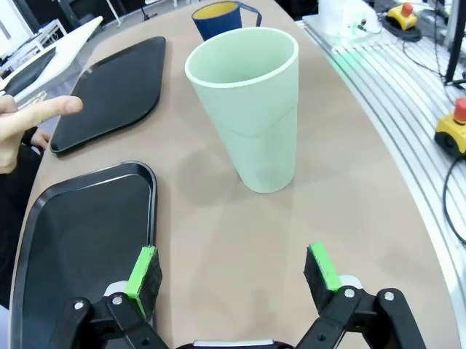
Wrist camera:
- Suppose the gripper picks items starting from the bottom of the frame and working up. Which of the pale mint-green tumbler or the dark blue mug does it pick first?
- the pale mint-green tumbler
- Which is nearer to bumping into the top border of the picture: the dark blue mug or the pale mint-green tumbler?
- the dark blue mug
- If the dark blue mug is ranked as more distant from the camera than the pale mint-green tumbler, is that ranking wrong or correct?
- correct
